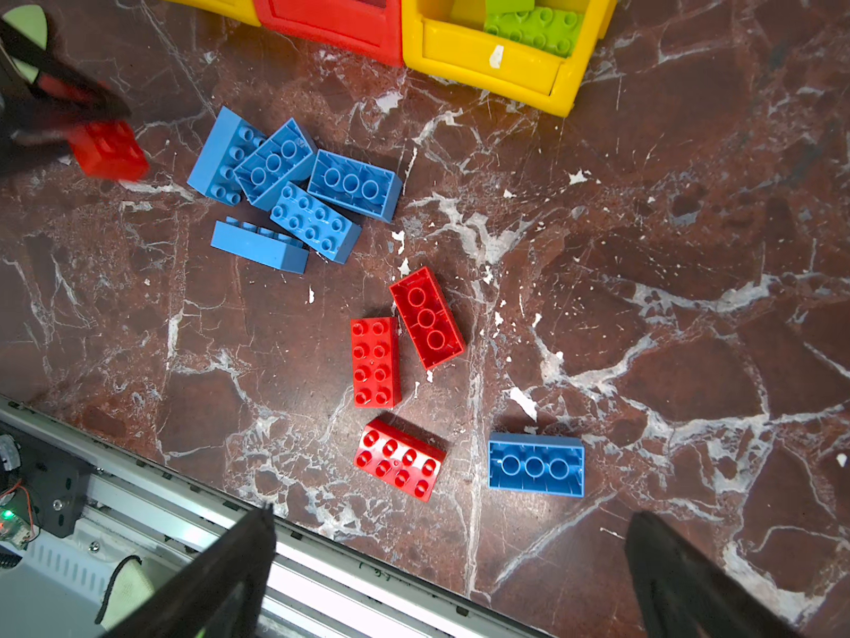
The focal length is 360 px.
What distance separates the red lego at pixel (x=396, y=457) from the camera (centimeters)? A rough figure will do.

It's about 27 centimeters away.

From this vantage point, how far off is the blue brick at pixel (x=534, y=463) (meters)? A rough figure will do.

Somewhere near 0.25 meters.

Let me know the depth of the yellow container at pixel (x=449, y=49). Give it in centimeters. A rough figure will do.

It's roughly 23 centimeters from the lens.

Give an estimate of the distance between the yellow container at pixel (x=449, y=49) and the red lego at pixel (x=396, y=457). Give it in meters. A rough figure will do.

roughly 0.27 meters

